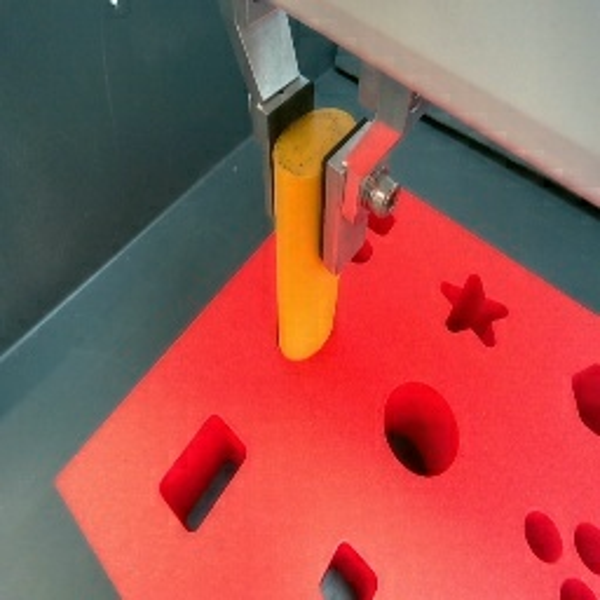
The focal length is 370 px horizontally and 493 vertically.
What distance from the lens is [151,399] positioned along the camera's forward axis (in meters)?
0.177

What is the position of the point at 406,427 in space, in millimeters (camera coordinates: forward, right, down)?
(201, 62, 53)

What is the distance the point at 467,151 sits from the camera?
1.133 feet

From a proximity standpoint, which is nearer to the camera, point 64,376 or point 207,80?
point 64,376

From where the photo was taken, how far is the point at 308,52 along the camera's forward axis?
0.386 m

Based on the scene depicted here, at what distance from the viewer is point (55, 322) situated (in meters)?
0.255

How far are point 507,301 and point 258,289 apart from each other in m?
0.140

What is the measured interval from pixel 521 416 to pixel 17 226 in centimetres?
30.1

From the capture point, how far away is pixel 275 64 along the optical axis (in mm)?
122

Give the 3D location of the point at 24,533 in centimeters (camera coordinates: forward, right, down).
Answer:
(19.4, -14.4, 9.4)

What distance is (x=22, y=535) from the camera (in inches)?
7.62

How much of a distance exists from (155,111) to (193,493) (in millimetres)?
211

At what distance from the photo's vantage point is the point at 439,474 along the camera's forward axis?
0.560 ft

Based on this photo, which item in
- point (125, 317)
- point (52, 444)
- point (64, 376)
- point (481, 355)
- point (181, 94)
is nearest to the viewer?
point (481, 355)

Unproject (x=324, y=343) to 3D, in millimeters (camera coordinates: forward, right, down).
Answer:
(191, 16, 17)

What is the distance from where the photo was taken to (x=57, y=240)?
0.820ft

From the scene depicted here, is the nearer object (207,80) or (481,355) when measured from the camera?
(481,355)

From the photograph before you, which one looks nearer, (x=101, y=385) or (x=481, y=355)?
(x=481, y=355)

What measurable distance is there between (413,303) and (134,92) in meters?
0.223

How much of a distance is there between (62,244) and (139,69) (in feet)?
0.357

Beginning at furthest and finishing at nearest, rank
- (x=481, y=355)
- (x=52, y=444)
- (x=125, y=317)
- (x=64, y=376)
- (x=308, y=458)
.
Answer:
(x=125, y=317) > (x=64, y=376) > (x=52, y=444) > (x=481, y=355) > (x=308, y=458)

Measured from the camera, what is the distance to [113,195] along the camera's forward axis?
27.1 centimetres

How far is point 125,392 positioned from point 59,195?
0.110 meters
